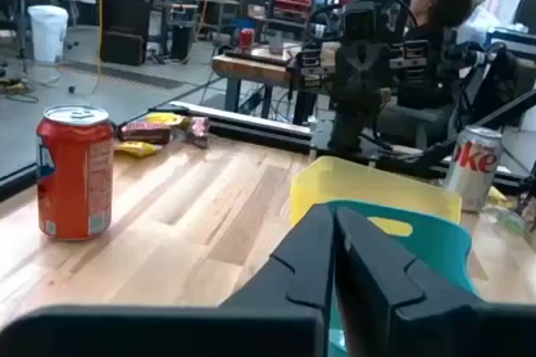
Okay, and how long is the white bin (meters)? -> 0.63
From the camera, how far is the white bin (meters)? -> 4.62
